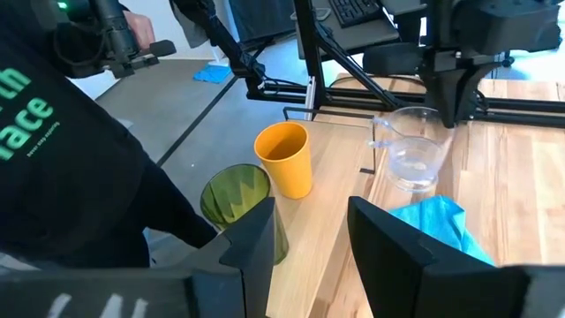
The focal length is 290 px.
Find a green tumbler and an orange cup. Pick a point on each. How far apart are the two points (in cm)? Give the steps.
Green tumbler: at (238, 186), depth ≈ 38.3 cm
Orange cup: at (281, 141), depth ≈ 48.2 cm
Difference across the image ≈ 8.6 cm
Depth difference = 48.2 - 38.3 = 9.9 cm
Total distance = sqrt(difference across the image^2 + depth difference^2) = sqrt(8.6^2 + 9.9^2) = 13.1 cm
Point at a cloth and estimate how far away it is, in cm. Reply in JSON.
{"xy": [434, 215], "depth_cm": 57.2}
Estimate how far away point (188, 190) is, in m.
2.074
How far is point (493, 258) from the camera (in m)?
0.515
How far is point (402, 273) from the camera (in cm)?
6.7
